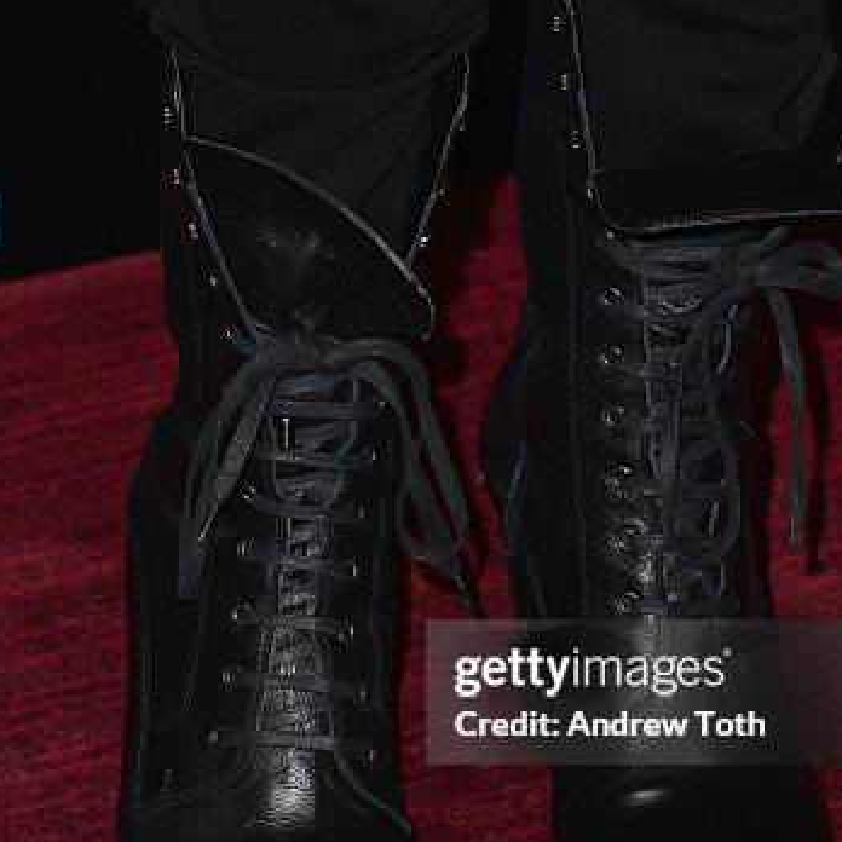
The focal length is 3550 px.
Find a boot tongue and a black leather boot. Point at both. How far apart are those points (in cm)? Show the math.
Boot tongue: pixel (303, 252), depth ≈ 112.8 cm
Black leather boot: pixel (664, 465), depth ≈ 118.8 cm
Offset in the image plane ≈ 13.6 cm
Depth offset = 118.8 − 112.8 = 6.0 cm
Straight-line distance = √(offset in the image plane² + depth offset²) = √(13.6² + 6.0²) = 14.9 cm
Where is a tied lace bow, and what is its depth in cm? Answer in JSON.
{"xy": [325, 368], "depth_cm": 115.0}
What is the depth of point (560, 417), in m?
1.219
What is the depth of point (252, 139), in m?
1.135
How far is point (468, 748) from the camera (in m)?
1.265
